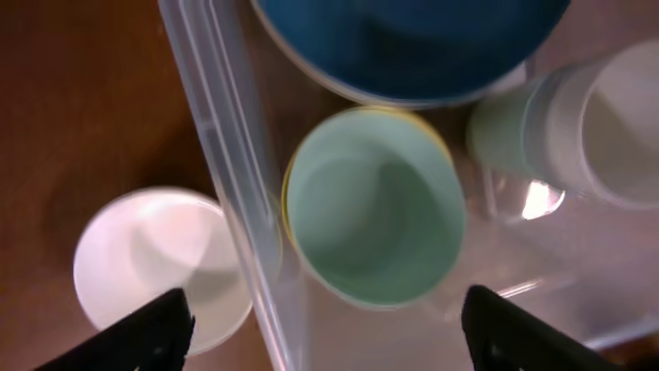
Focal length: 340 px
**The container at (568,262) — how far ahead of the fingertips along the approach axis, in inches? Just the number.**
7.2

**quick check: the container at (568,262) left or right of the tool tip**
right

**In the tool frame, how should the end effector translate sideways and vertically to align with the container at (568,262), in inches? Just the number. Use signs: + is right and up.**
[9.0, -5.2]

